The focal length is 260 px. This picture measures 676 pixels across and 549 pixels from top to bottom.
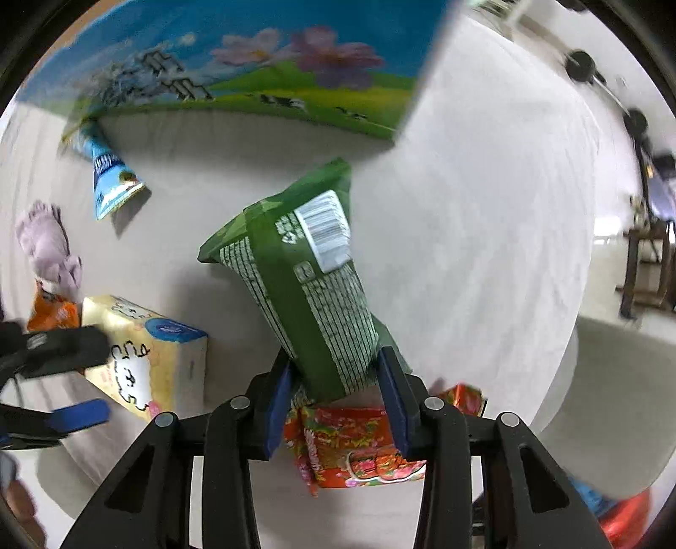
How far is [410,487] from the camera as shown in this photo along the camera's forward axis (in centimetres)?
13.0

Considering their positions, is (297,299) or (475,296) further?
(475,296)

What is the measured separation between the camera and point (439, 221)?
113 mm

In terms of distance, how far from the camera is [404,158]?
111 mm

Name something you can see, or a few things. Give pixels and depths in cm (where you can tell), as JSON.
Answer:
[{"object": "red patterned packet", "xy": [359, 448], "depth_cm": 10.8}, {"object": "large blue-and-green printed box", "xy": [237, 72]}, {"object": "green snack bag", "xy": [309, 270], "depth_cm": 8.3}, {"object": "white table", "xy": [486, 211], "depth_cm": 11.2}]

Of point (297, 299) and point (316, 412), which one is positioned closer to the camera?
point (297, 299)

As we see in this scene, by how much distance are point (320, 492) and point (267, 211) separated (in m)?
0.17

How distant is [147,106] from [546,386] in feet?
1.03

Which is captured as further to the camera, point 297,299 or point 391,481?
point 391,481

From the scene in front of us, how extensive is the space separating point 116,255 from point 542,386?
0.28 meters

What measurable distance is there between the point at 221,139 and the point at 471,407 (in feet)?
0.63

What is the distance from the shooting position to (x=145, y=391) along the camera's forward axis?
9.2 centimetres

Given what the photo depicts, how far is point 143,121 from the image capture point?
0.348 ft

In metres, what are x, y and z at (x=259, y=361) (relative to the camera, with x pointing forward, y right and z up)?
(0.124, -0.038, -0.038)

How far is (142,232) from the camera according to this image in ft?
0.38

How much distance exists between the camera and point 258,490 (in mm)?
134

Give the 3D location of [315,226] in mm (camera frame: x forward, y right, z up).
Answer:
(83, -6, 20)

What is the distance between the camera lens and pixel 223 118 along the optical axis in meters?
0.11
